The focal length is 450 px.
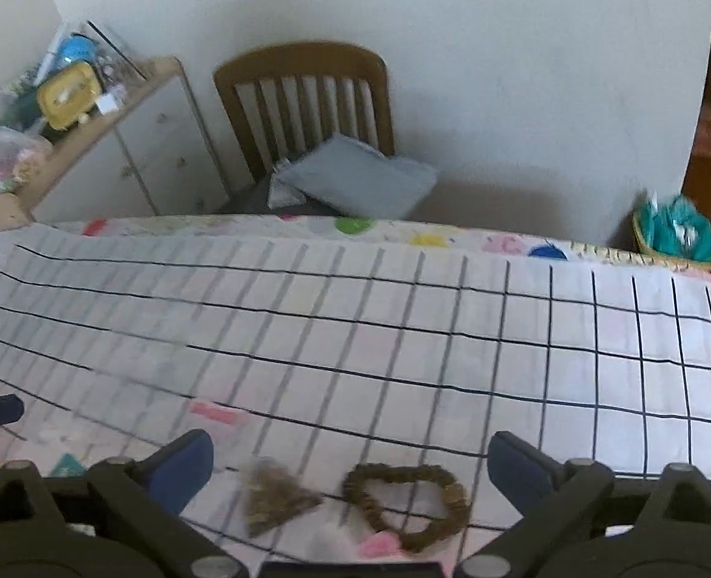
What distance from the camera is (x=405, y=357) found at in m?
0.34

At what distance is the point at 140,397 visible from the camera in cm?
35.7

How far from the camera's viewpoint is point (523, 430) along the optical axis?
282mm

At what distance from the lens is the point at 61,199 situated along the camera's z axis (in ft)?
2.42

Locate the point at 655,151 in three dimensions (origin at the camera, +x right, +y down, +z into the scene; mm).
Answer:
(740, -358, 925)

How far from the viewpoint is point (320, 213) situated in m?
0.89

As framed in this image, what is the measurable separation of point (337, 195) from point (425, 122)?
350 mm

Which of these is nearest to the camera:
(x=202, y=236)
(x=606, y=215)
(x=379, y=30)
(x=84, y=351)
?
(x=84, y=351)

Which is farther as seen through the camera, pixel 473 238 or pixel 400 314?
pixel 473 238

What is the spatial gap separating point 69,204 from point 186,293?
0.53 m

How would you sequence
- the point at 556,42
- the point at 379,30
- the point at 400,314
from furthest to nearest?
the point at 379,30, the point at 556,42, the point at 400,314

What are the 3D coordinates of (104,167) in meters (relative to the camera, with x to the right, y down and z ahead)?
(-0.526, -0.266, 0.844)

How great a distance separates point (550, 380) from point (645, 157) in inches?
37.70

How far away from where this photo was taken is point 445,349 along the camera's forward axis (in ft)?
1.11

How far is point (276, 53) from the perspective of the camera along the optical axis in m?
0.92

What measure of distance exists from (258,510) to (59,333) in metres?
0.33

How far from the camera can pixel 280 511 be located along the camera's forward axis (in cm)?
26.9

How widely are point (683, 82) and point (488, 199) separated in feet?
2.01

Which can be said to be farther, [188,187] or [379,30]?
[188,187]

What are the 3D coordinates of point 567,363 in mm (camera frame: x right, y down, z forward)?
(157, 52, 310)

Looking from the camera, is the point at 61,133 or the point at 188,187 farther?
the point at 188,187

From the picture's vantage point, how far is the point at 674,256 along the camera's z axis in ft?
3.18

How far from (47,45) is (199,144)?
22.50 inches
